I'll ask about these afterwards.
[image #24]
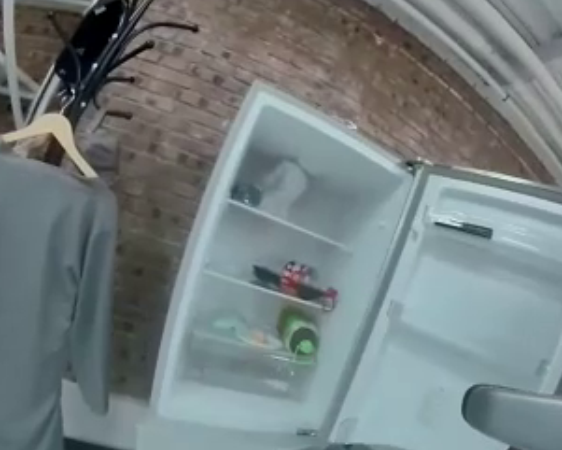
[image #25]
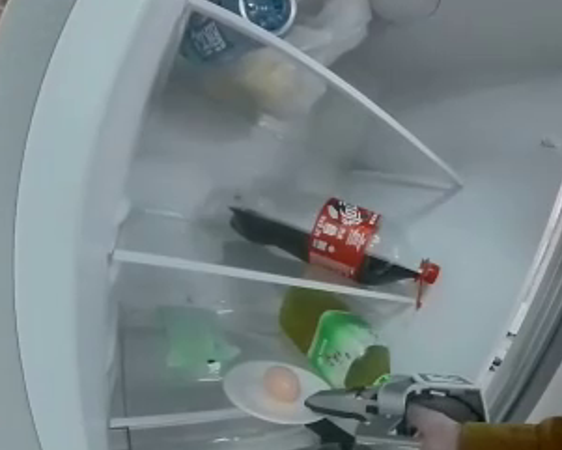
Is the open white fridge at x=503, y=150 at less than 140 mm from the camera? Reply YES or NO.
NO
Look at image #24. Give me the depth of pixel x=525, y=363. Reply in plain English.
Maybe 365 mm.
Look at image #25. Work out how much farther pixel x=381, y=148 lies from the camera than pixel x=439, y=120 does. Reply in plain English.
Roughly 102 mm.
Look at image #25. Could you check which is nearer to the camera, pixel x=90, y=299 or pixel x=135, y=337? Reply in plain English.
Pixel x=90, y=299, it seems.
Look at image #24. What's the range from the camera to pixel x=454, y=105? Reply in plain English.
It's roughly 1473 mm from the lens.
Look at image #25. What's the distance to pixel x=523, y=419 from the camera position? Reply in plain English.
Close to 206 mm.
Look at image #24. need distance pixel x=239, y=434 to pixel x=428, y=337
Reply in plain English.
They're about 538 mm apart.
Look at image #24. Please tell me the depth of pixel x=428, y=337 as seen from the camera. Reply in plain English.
I'd estimate 529 mm.
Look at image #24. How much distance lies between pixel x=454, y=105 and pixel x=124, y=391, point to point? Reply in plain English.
About 2246 mm, straight-line.
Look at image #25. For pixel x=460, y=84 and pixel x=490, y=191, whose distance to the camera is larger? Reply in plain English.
Looks like pixel x=460, y=84.
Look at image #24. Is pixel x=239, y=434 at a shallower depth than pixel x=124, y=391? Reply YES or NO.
YES
